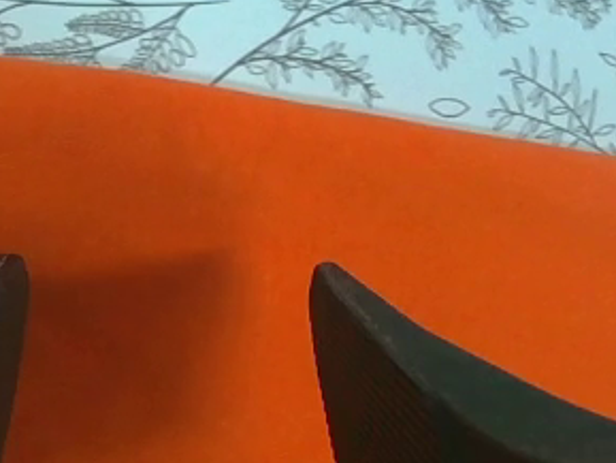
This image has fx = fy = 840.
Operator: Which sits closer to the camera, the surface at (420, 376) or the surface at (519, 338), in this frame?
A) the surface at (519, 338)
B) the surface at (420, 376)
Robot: B
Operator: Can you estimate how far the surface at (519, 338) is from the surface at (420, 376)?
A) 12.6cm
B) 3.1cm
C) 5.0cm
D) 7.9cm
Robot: A
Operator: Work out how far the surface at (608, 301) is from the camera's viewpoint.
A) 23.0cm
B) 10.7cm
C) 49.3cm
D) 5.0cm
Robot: A
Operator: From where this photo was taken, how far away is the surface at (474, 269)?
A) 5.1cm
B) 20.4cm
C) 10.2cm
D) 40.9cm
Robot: B
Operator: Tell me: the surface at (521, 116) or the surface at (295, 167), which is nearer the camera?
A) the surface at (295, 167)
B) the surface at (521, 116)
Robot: A
